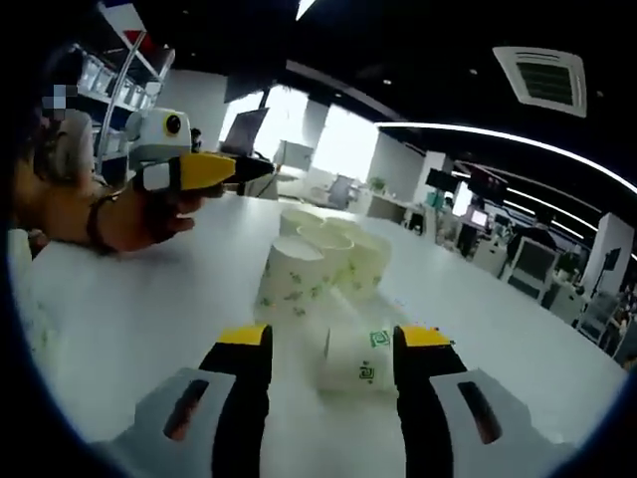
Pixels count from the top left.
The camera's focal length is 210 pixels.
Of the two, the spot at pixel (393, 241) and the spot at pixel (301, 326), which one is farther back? The spot at pixel (393, 241) is more distant.
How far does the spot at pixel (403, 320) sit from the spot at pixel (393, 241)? I'd say 45.0 cm.
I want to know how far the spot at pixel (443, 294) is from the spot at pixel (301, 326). About 31.5 cm apart.
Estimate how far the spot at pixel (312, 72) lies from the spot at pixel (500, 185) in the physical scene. Looks like 380.3 cm.
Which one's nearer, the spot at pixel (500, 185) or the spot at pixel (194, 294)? The spot at pixel (194, 294) is the nearer one.
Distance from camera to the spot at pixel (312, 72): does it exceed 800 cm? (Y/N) N.
